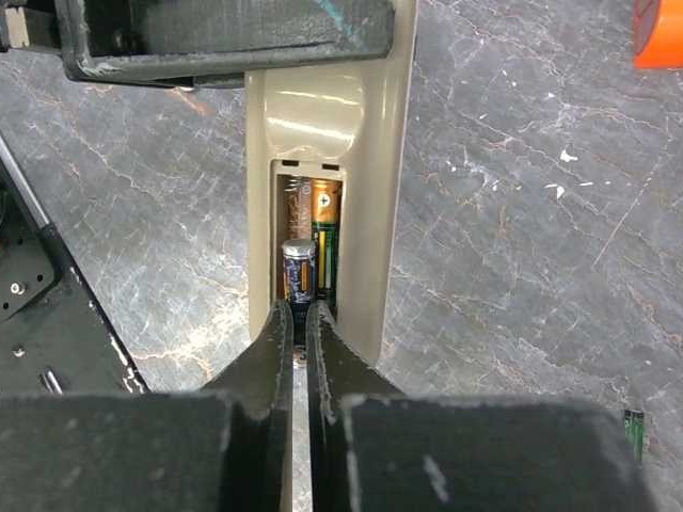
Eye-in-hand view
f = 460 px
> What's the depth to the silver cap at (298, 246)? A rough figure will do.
14 centimeters
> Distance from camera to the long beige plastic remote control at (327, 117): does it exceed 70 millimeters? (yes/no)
yes
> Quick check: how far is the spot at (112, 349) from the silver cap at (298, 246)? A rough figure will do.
29 centimeters
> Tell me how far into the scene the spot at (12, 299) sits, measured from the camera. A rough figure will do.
37 centimeters
